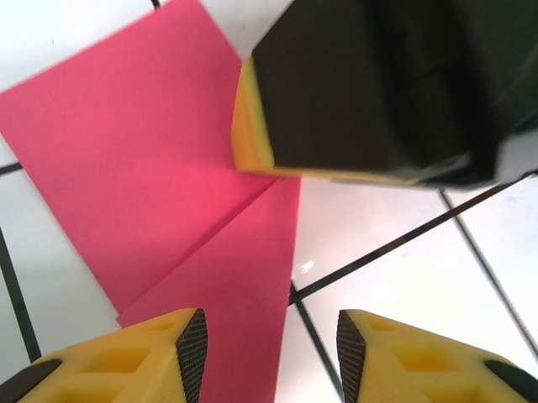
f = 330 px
(1) L/R offset to the pink paper sheet seen at [247, 259] from the tips? Report lengths in cm.
Solution: Left 1.1cm.
(2) Does the TCP fall short of the pink paper sheet seen at [247, 259] after 2.9cm along its heading?
(a) No (b) Yes
Solution: (b)
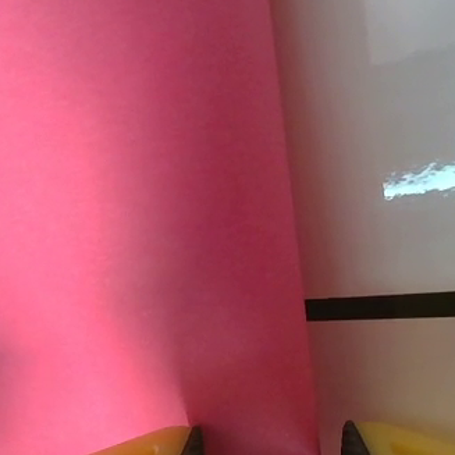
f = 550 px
(3) L/R offset to the pink paper sheet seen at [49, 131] from the tips?
(a) right 4.3cm (b) left 4.3cm
Solution: (b)
(4) Does the TCP fall short of the pink paper sheet after 6cm along its heading?
(a) No (b) Yes
Solution: (a)
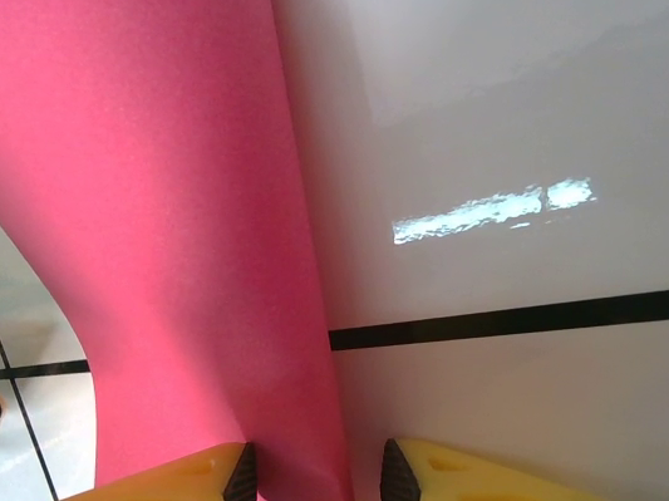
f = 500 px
(5) L/R offset to the pink sheet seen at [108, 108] from the tips?
(a) left 4.1cm (b) right 4.1cm
Solution: (a)
(6) Does the TCP fall short of the pink sheet after 5.3cm along its heading?
(a) Yes (b) No
Solution: (b)
